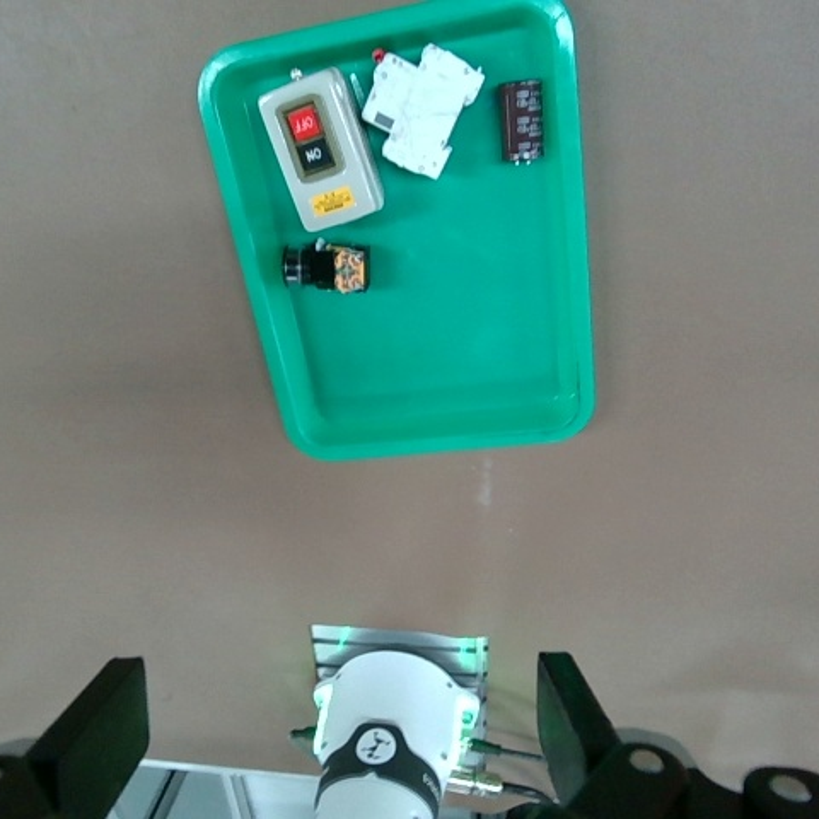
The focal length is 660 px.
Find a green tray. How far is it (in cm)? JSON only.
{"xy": [417, 367], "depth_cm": 56.9}
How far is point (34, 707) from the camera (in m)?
0.870
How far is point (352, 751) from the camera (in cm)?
63.7
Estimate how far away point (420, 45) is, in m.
0.454
